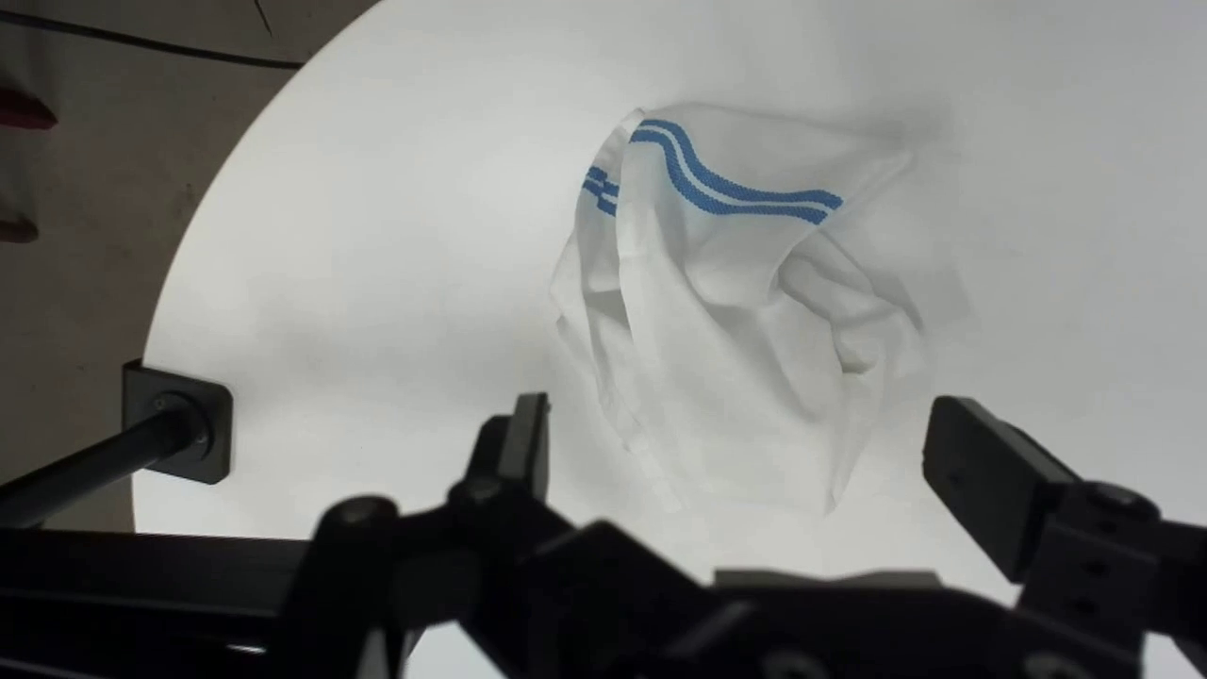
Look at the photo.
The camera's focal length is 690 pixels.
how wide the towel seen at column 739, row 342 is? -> Probably around 21.6 cm.
